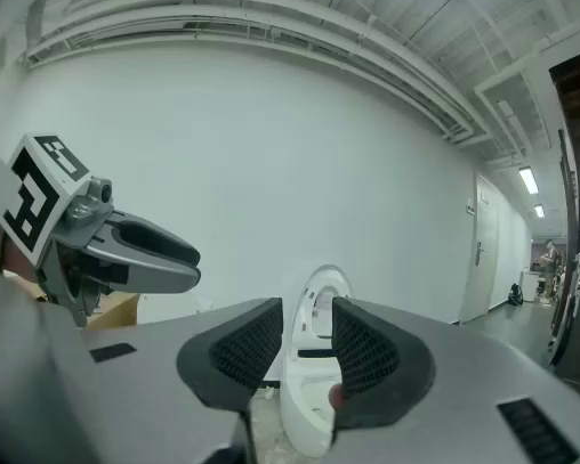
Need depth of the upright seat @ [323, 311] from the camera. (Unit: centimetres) Approximately 102.4 cm.
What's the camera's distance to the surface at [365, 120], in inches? It's about 47.3 in away.
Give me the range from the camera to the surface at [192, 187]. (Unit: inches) It's about 37.9 in away.
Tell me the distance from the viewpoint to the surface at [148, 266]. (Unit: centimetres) Estimated at 10.9 cm.
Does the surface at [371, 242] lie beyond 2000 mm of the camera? no
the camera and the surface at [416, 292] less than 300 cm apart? yes
